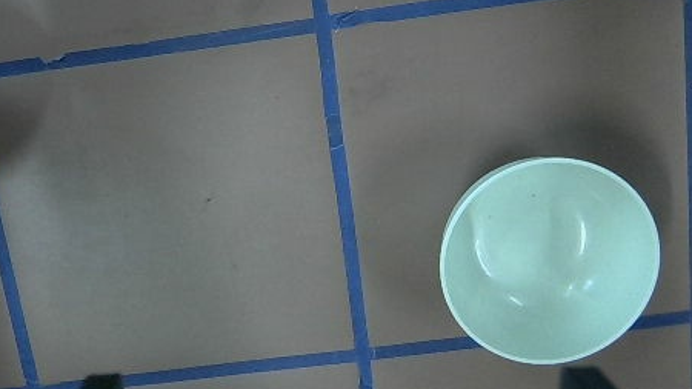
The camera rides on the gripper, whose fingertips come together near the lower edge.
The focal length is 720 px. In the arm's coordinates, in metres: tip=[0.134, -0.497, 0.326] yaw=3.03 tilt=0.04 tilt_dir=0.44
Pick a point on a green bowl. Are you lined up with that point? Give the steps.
Green bowl: at (549, 260)
Where the gripper would land: (321, 148)
Offset right in the picture ≈ 0.155 m
Offset up in the picture ≈ -0.081 m
Picture right, in the arm's axes = (cos(yaw), sin(yaw)) = (cos(3.03), sin(3.03)) = (-0.994, 0.111)
Picture up, in the arm's axes = (-sin(yaw), cos(yaw)) = (-0.111, -0.994)
Move = offset right · picture right + offset up · picture up = 0.155 · (-0.994, 0.111) + (-0.081) · (-0.111, -0.994) = (-0.145, 0.098) m
New position = tip + move = (0.134, -0.497) + (-0.145, 0.098) = (-0.011, -0.399) m
Distance to move = √((-0.145)² + 0.098²) = 0.175 m
Lined up (within 0.02 m)? 0.175 ≥ 0.02, so no
